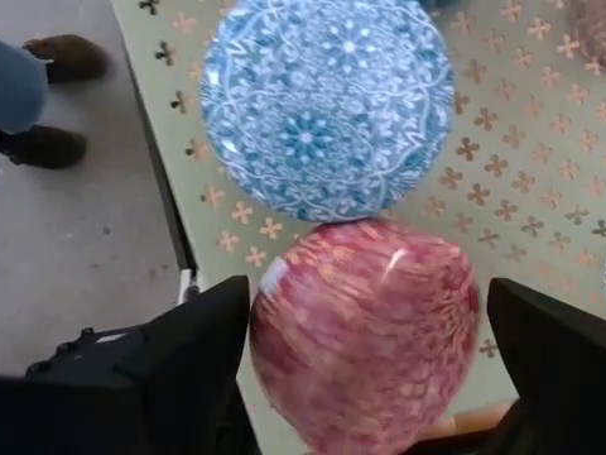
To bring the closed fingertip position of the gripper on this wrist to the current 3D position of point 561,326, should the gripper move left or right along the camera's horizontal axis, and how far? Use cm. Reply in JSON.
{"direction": "right", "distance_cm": 3.0}

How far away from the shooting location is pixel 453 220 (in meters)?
0.138

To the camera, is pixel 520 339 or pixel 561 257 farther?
pixel 561 257

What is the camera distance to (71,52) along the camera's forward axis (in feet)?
3.363

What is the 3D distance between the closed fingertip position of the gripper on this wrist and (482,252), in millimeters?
54

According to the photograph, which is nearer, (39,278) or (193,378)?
(193,378)

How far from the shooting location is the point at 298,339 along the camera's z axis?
0.094 m

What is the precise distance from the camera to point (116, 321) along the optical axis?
3.885ft

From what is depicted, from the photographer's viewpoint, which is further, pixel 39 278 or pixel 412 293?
pixel 39 278

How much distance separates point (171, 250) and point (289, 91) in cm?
110.3

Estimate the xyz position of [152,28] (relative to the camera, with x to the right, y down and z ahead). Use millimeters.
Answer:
(-48, -64, 134)

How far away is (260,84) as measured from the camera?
97mm

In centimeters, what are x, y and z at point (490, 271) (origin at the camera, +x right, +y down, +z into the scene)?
(6.6, 1.5, 14.0)

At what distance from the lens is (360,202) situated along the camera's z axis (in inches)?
3.90

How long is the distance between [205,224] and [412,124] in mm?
79

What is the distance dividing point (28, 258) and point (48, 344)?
9.85 inches

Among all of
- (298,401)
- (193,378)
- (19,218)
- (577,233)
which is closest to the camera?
(193,378)

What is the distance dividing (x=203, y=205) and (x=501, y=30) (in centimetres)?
11.4

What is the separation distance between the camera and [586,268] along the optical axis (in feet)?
0.451

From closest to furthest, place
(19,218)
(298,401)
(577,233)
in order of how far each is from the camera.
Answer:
1. (298,401)
2. (577,233)
3. (19,218)

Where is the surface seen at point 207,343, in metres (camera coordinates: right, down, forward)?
(-0.018, 0.022, 0.081)

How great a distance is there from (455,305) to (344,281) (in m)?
0.028

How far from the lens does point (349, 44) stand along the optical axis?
95mm

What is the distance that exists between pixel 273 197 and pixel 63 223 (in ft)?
4.019

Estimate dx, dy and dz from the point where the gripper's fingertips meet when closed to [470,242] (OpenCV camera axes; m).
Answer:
(0.039, -0.013, 0.031)

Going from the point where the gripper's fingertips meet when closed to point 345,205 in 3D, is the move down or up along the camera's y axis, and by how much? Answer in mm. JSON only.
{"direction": "up", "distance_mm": 23}

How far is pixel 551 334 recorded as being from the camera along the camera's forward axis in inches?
3.02
